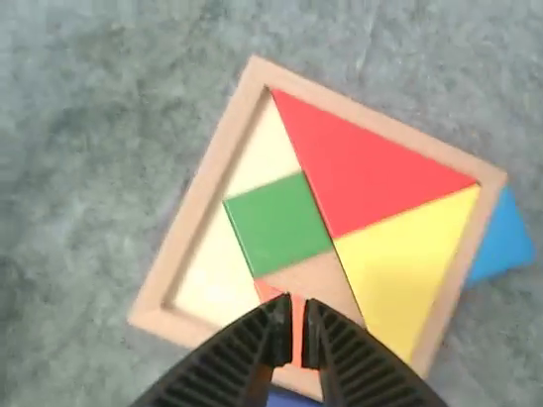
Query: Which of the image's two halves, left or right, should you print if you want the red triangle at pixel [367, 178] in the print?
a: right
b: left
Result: a
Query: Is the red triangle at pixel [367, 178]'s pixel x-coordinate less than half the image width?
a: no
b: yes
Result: a
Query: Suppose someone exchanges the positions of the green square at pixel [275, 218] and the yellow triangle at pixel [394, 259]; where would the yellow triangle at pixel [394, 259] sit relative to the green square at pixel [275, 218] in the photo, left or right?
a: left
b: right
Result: a
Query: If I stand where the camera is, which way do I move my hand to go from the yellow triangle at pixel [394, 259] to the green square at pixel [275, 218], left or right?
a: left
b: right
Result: a
